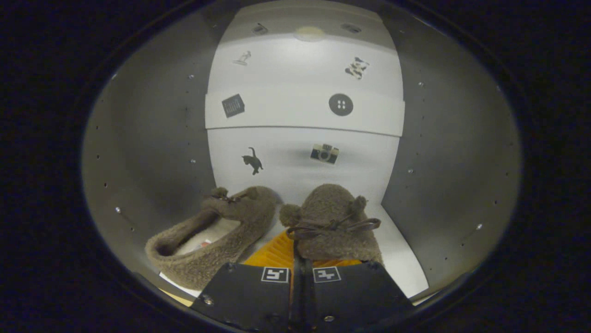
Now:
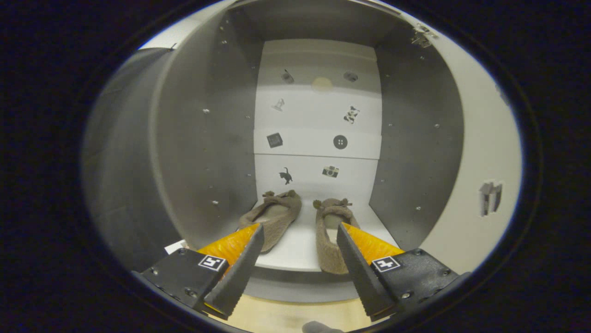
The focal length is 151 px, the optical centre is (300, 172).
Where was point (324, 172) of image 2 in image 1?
[314, 154]
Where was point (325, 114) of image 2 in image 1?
[314, 64]
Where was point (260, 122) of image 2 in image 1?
[215, 83]
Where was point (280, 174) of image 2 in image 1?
[244, 158]
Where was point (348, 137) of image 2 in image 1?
[354, 98]
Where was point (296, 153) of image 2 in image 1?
[267, 123]
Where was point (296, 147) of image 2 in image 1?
[267, 114]
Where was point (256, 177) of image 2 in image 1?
[212, 164]
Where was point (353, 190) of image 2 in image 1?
[362, 182]
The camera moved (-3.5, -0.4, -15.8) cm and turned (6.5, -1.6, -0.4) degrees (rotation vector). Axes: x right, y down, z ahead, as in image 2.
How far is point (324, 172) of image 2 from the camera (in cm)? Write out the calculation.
Match in image 1: (314, 154)
Lens distortion: small
With the camera's turn undone = (314, 154) rotated by (-6.5, 1.6, 0.4) degrees = (318, 171)
Parallax in x = 318 - 324 = -6 px, too small to triangulate
Depth by eye ≈ 40.0 cm
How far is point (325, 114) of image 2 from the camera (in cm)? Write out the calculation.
Match in image 1: (314, 64)
Lens distortion: too large to triangulate
Depth by eye ≈ 35.9 cm
